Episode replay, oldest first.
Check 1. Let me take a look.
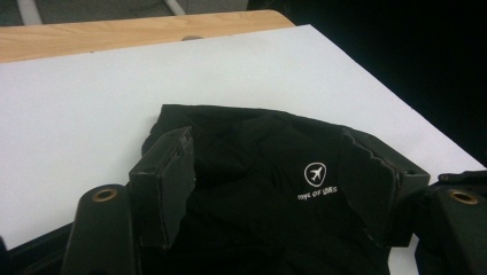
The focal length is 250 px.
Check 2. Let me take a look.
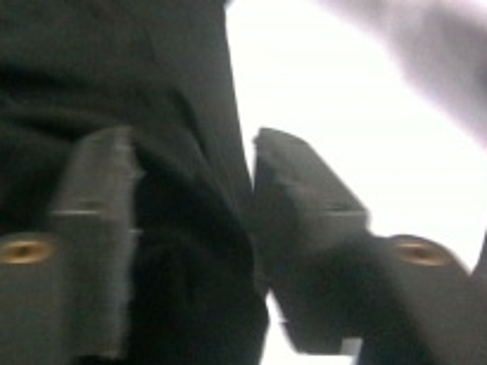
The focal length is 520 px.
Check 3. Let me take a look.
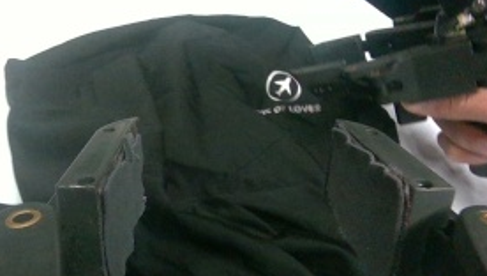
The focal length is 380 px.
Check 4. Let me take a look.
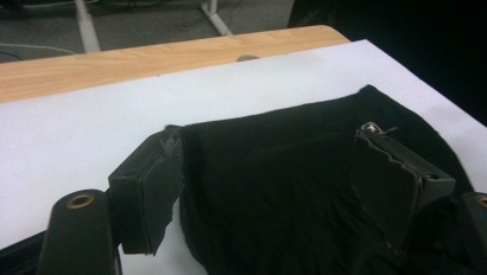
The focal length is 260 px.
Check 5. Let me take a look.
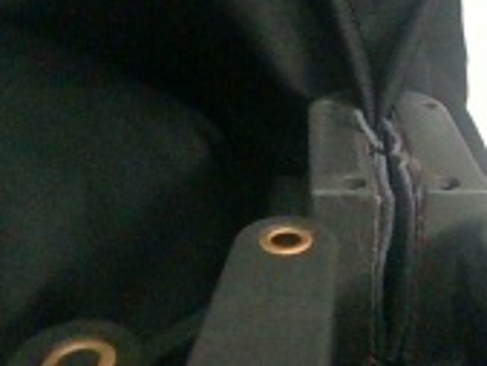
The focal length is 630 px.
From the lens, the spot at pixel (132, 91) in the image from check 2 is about 7.6 inches away.
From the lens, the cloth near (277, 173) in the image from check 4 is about 9.4 inches away.
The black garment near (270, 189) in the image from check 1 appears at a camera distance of 9.0 inches.
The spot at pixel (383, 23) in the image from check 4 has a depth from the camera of 41.6 inches.
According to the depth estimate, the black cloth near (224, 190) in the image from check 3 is 8.7 inches from the camera.
